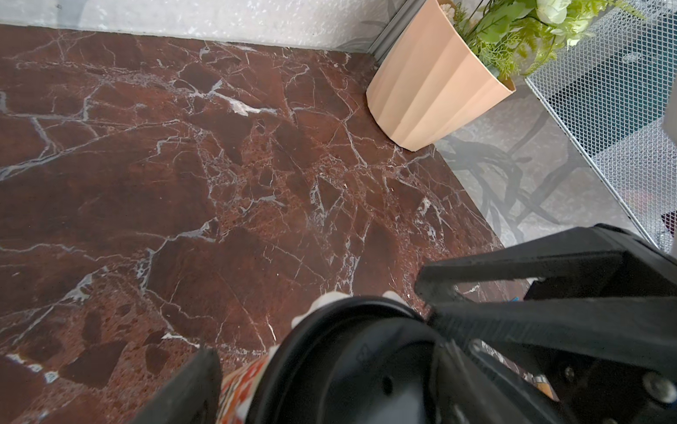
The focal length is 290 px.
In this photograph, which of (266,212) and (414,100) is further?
(414,100)

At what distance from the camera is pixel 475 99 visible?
0.446 meters

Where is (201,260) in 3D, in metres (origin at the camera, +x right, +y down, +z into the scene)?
(-0.118, 0.038, 0.247)

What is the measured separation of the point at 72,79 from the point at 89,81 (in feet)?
0.039

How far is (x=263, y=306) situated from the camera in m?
0.265

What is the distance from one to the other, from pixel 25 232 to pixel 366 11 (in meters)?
0.629

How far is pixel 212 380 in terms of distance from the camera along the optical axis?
0.295 feet

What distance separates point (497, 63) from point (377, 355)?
530mm

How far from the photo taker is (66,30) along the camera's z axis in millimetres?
255

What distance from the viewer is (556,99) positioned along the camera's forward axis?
0.488m

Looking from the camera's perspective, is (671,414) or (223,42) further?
(223,42)

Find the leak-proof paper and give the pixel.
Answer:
(330, 301)

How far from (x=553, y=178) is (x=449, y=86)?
35.2 centimetres

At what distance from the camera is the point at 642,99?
17.74 inches

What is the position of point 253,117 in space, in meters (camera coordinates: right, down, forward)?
(-0.107, -0.112, 0.357)

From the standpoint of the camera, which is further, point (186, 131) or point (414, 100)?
point (414, 100)

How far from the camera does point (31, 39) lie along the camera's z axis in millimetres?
234

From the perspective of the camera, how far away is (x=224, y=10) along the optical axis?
37.9cm

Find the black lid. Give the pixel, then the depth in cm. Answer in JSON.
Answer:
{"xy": [363, 367], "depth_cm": 8.3}
